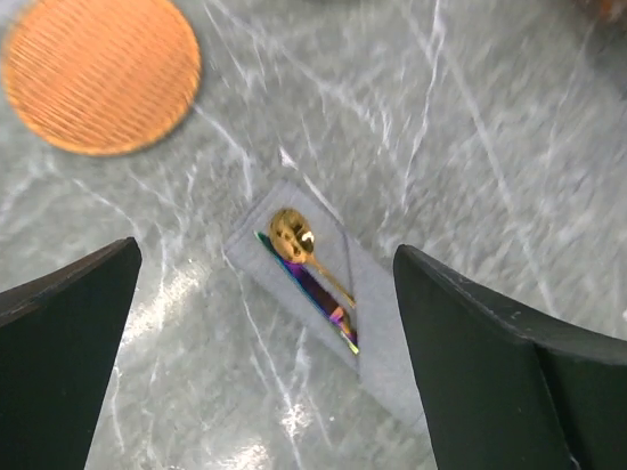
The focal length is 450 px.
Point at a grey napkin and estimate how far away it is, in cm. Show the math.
Location: (381, 364)
Edges: (319, 338), (383, 270)
Apparent size = sqrt((383 - 319)^2 + (338 - 270)^2) = 93 px
Real size: about 8.7 cm
Depth = focal length * real size / apparent size = 450 * 8.7 / 93 = 42.1 cm
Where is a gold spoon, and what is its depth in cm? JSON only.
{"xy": [290, 233], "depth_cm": 40.2}
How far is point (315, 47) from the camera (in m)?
0.469
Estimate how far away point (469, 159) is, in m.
0.466
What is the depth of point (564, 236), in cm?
46.3
